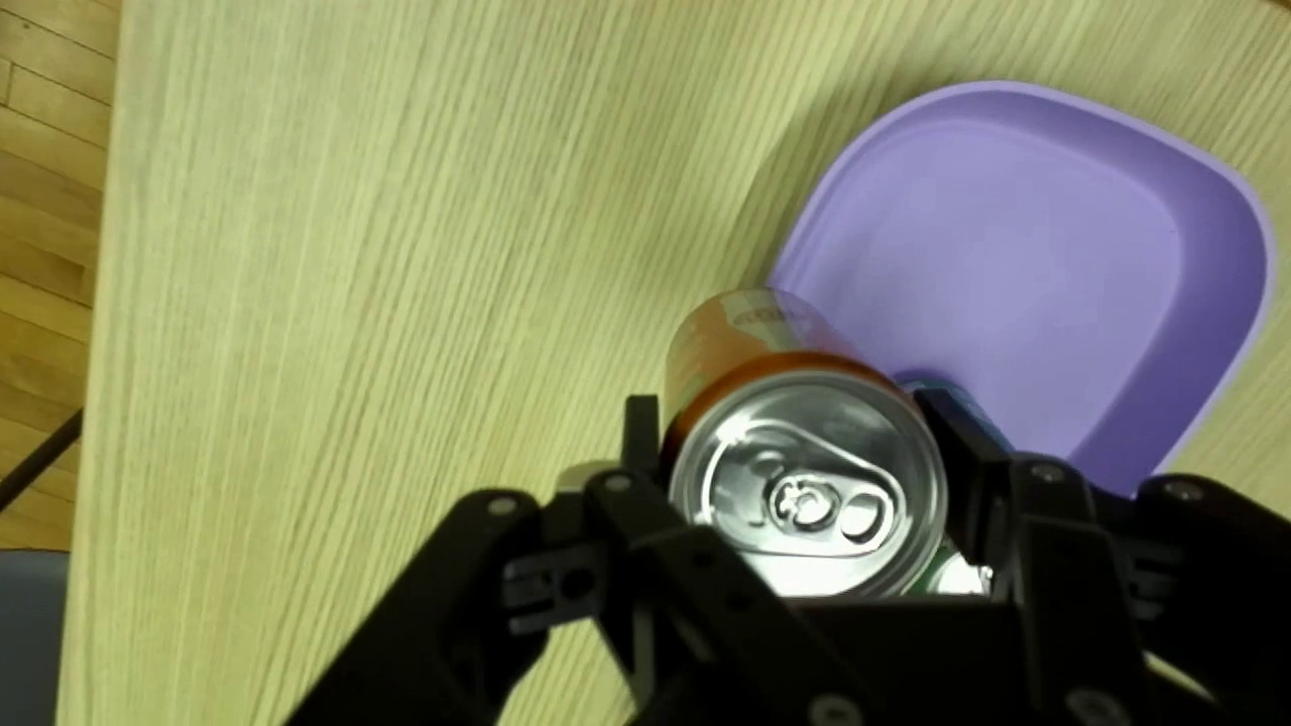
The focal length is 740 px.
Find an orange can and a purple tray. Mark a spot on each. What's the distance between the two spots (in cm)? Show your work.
Orange can: pixel (800, 447), depth ≈ 14.3 cm
Purple tray: pixel (1029, 250), depth ≈ 29.2 cm
Offset across the image ≈ 13.5 cm
Depth offset = 29.2 − 14.3 = 14.9 cm
Straight-line distance = √(offset across the image² + depth offset²) = √(13.5² + 14.9²) = 20.1 cm
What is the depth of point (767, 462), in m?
0.14
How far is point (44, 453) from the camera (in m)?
0.83
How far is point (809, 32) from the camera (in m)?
0.26
